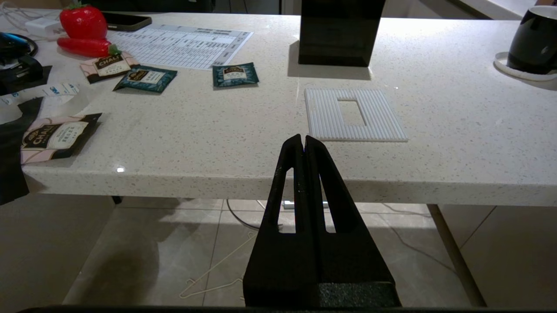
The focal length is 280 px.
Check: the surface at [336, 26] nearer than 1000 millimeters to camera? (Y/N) Y.
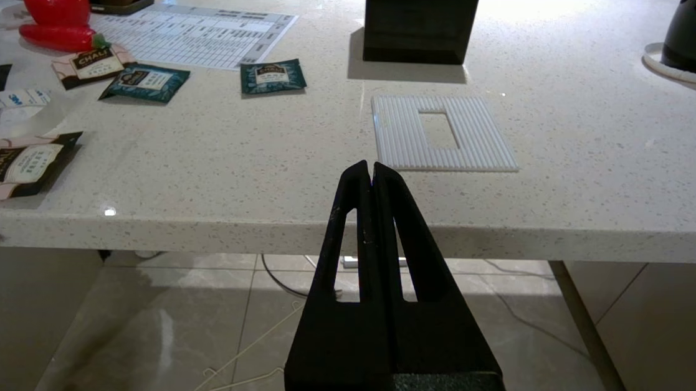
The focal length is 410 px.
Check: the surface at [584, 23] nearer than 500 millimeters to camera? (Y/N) N.
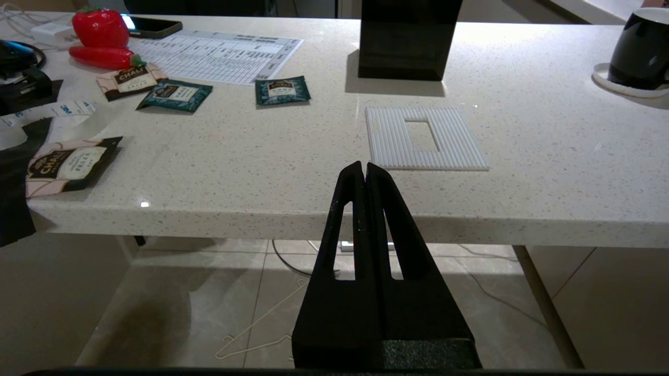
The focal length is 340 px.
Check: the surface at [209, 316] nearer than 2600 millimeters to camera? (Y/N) Y.
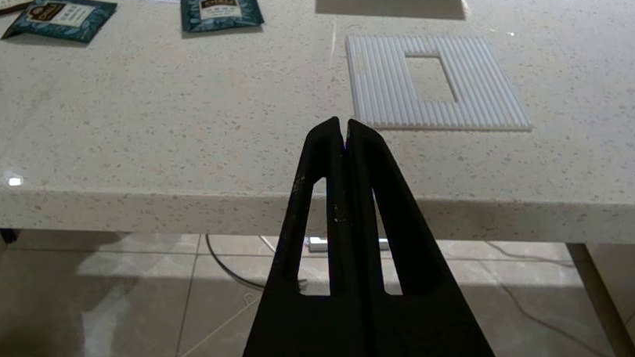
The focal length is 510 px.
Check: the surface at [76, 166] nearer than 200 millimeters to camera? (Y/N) N.
